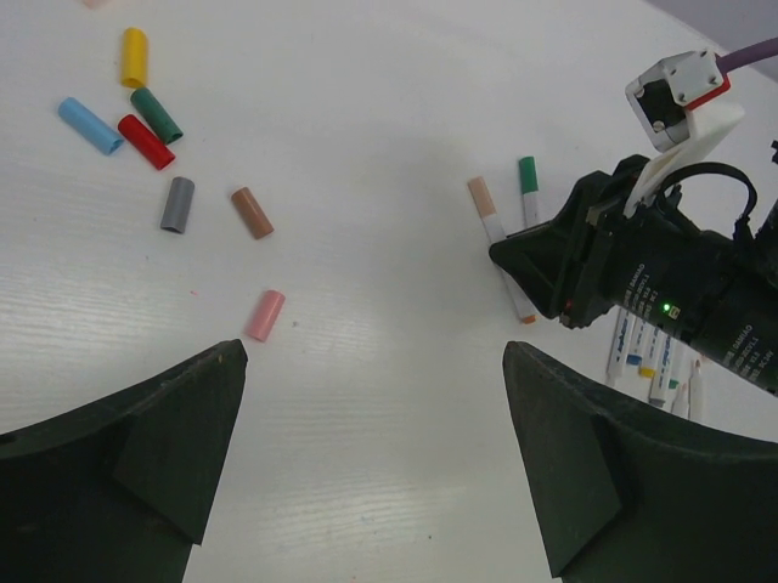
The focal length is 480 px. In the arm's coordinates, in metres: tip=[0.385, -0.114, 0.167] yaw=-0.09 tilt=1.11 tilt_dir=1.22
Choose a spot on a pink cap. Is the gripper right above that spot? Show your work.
Pink cap: pixel (266, 313)
Going straight down, the gripper lands at: (265, 362)
Gap right in the picture ≈ -0.002 m
Gap up in the picture ≈ 0.029 m
Picture right, in the arm's axes = (cos(yaw), sin(yaw)) = (cos(-0.09), sin(-0.09)) = (0.996, -0.090)
Picture up, in the arm's axes = (-sin(yaw), cos(yaw)) = (0.090, 0.996)
Move = gap right × picture right + gap up × picture up = -0.002 × (0.996, -0.090) + 0.029 × (0.090, 0.996) = (0.001, 0.029) m
New position = tip + move = (0.385, -0.114) + (0.001, 0.029) = (0.386, -0.085) m
Length of the move = √(0.001² + 0.029²) = 0.029 m
Lined up (within 0.02 m)? 0.029 ≥ 0.02, so no
